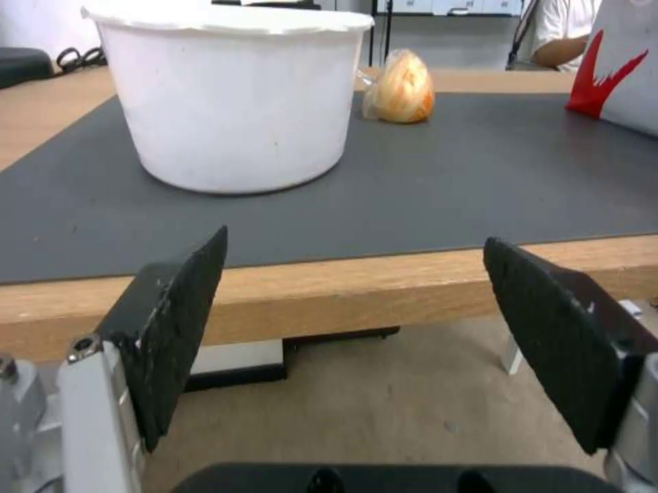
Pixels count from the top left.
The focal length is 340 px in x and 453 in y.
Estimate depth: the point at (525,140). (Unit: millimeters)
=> 399
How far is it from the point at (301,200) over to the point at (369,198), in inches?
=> 2.2
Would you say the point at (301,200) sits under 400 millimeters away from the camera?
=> Yes.
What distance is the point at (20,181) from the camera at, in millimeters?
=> 265
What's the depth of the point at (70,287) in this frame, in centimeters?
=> 18.8
